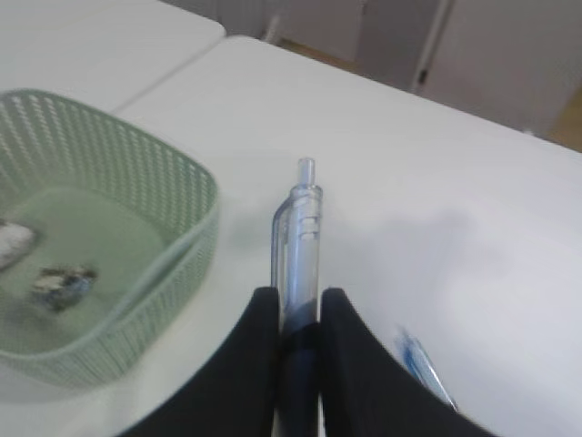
the surface at (561, 108) / the surface at (235, 83) distance: 109.0 centimetres
viewer distance to the surface at (149, 118): 45.9 centimetres
the surface at (476, 109) → the surface at (45, 157) length: 124.0 centimetres
